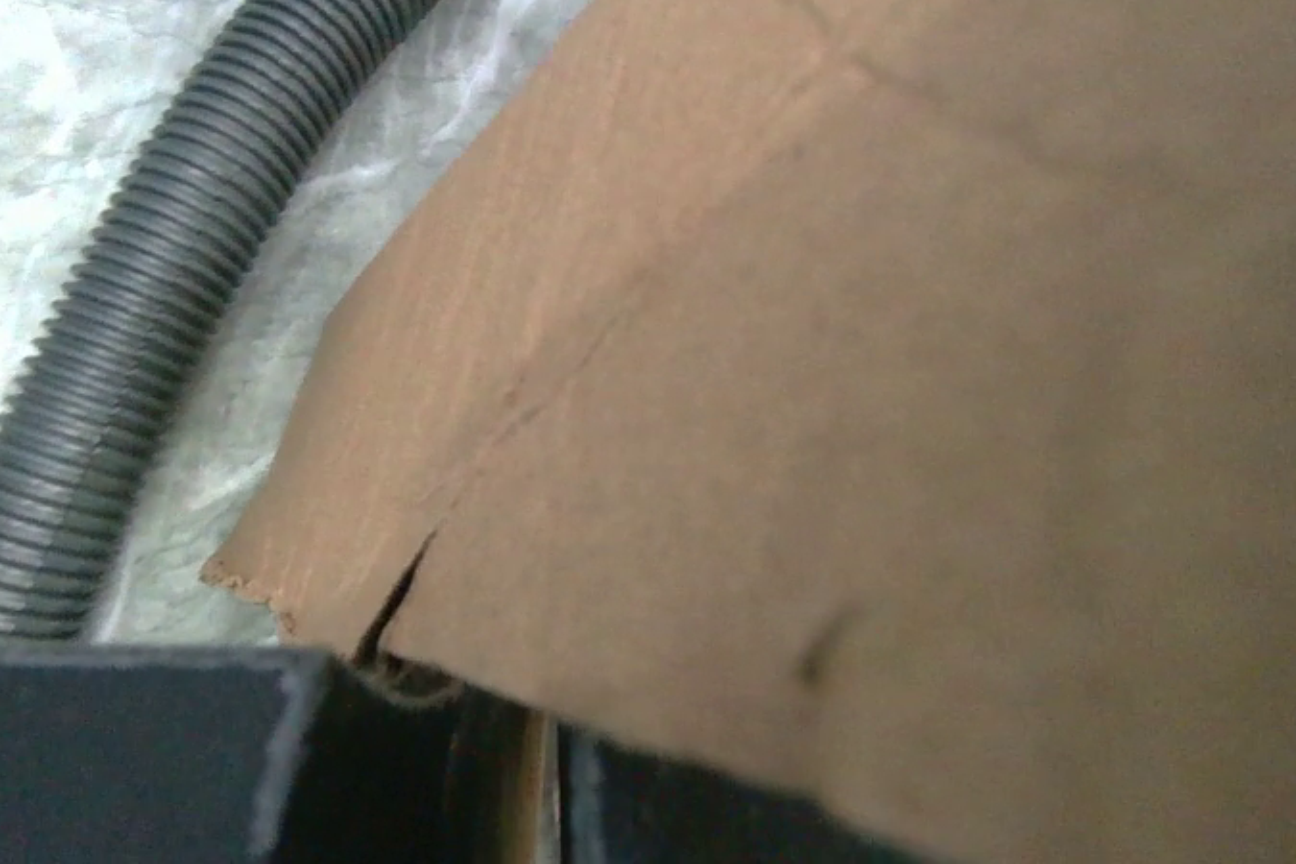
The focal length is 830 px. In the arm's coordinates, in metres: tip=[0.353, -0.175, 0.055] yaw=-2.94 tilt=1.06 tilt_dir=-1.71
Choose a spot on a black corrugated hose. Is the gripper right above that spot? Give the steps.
Black corrugated hose: pixel (14, 576)
Spot straight below the gripper: (474, 499)
Offset right in the image: about -0.083 m
Offset up in the image: about -0.012 m
Image right, in the arm's axes = (cos(yaw), sin(yaw)) = (cos(-2.94), sin(-2.94)) = (-0.980, -0.200)
Image up, in the arm's axes = (-sin(yaw), cos(yaw)) = (0.200, -0.980)
Move = offset right * image right + offset up * image up = -0.083 * (-0.980, -0.200) + (-0.012) * (0.200, -0.980) = (0.079, 0.028) m
New position = tip + move = (0.353, -0.175) + (0.079, 0.028) = (0.432, -0.147) m
Length of the move = sqrt(0.079^2 + 0.028^2) = 0.084 m
Lined up (within 0.02 m)? 0.084 >= 0.02, so no
